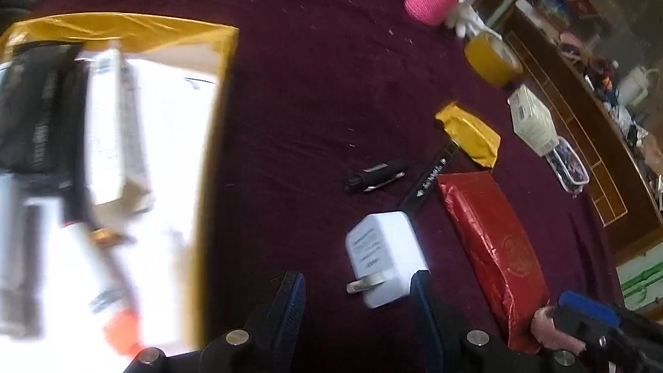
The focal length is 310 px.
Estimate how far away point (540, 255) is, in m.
0.291
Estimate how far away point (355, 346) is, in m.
0.165
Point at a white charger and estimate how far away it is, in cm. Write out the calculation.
Location: (382, 245)
Edge pixels: (364, 218), (395, 299)
Span in the image = √((395 − 364)² + (299 − 218)²) = 87 px
True span ≈ 4.9 cm
Depth = focal length × true span ÷ span in the image = 310 × 4.9 ÷ 87 = 17.5 cm
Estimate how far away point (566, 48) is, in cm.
96.8
